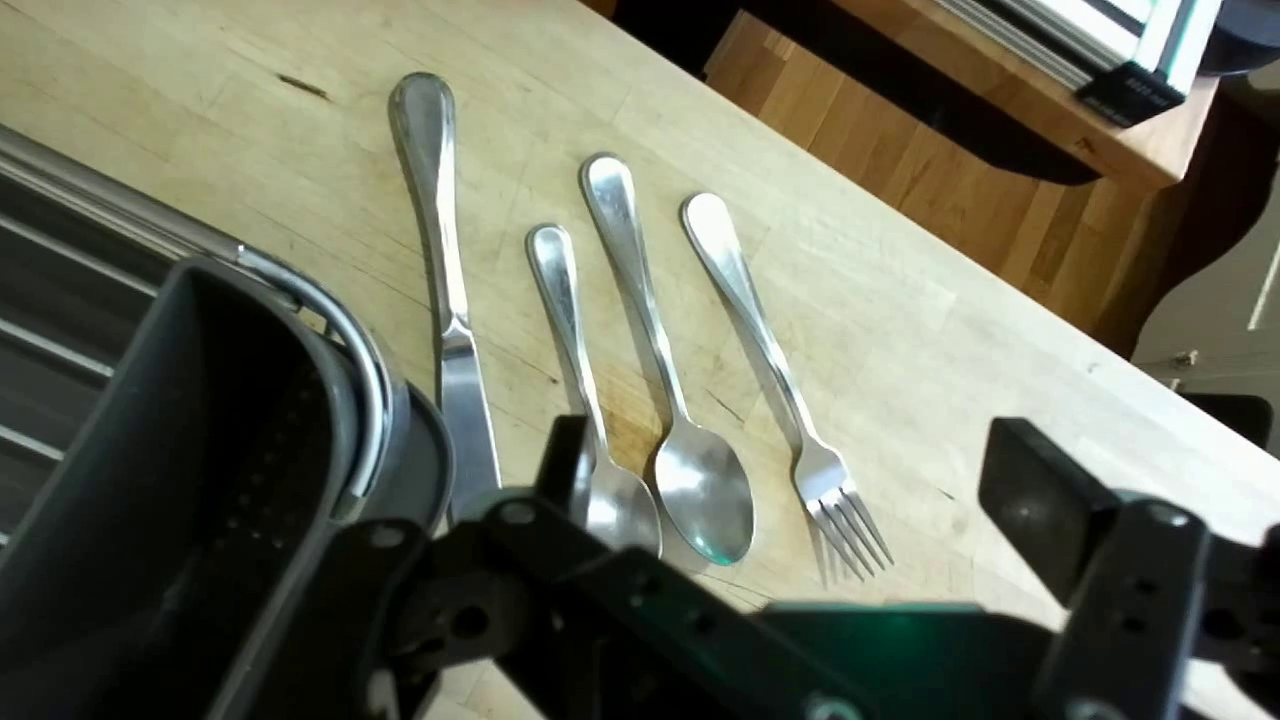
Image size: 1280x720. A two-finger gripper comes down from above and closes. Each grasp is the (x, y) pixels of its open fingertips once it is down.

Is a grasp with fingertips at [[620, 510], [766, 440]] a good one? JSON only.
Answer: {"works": true}

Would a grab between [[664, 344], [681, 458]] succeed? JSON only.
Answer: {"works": false, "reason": "too_narrow"}

